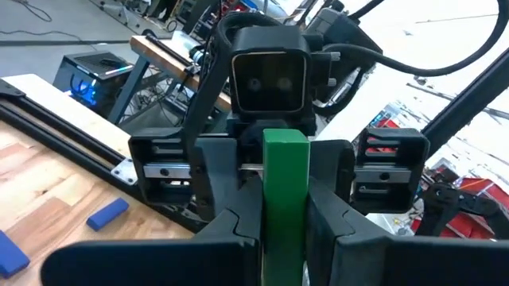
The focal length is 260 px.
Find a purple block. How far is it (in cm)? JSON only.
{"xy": [105, 215], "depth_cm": 44.6}
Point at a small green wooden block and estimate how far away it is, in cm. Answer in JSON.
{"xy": [285, 142], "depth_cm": 8.3}
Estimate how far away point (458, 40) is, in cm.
350.5
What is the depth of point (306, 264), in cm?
8.8
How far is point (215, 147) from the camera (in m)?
0.145
